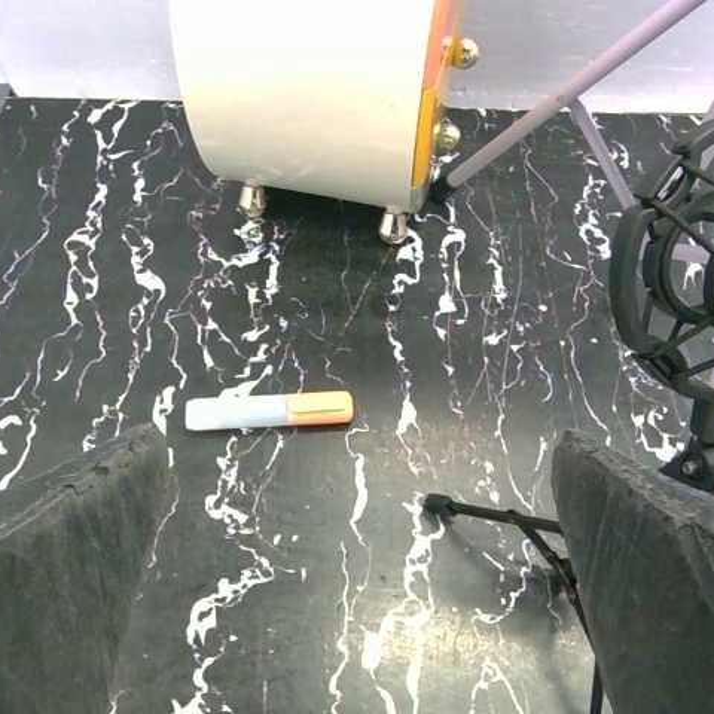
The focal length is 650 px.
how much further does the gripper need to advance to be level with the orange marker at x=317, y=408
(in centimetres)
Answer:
That'd be 18.6 cm.
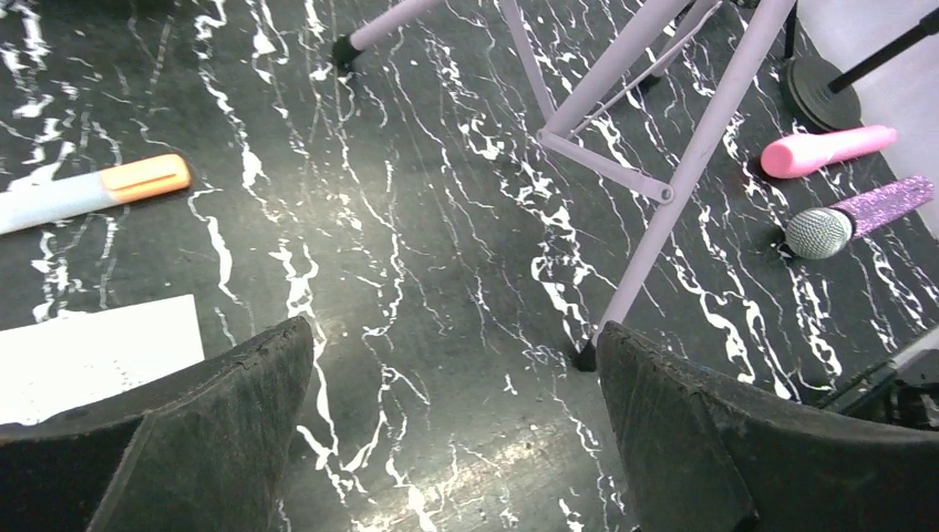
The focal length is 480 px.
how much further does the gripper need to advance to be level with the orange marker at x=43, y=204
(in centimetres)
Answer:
That'd be 12.9 cm.
